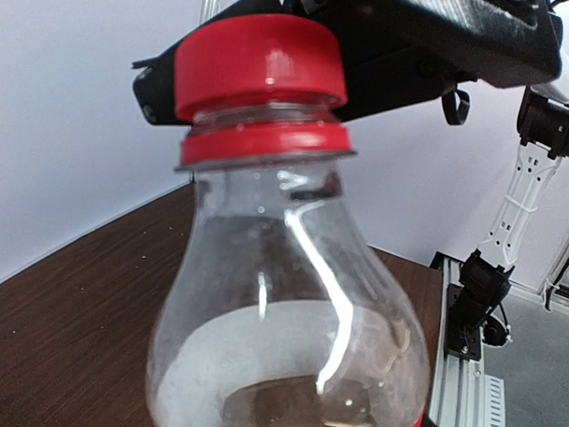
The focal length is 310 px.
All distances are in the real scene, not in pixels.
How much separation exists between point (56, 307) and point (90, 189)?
0.28m

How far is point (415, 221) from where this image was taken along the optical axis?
696 mm

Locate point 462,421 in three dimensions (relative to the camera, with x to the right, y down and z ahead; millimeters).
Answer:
(239, 281, 313)

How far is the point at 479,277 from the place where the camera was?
0.42 metres

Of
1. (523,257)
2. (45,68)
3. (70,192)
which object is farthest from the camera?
(523,257)

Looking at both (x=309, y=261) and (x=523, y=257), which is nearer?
(x=309, y=261)

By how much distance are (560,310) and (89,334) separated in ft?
3.17

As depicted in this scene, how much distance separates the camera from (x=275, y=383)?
4.8 cm

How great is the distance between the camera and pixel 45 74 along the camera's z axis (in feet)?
1.35

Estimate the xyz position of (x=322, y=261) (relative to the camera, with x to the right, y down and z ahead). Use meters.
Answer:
(0.007, 0.008, 0.055)

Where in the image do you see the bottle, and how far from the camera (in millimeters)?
(284, 316), 52 millimeters

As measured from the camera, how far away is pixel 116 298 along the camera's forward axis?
44.8 centimetres

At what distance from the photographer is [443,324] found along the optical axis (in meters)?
0.49

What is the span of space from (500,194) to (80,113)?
2.952 ft

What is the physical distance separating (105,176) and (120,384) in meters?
0.46

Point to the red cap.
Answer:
(261,64)

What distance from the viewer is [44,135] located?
45.4cm

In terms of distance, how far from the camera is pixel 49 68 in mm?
416

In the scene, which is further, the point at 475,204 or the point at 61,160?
the point at 475,204
